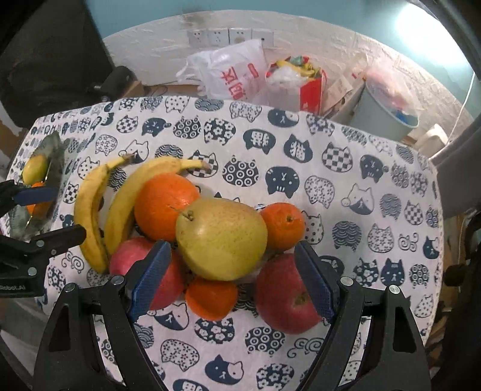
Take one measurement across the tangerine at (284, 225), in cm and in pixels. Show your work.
True span ≈ 4.4 cm
Opposite edges: (279, 202), (289, 249)
Apparent span = √((289 - 279)² + (249 - 202)²) = 48 px
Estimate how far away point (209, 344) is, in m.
0.144
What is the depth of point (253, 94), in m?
0.604
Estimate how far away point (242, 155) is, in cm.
21.4
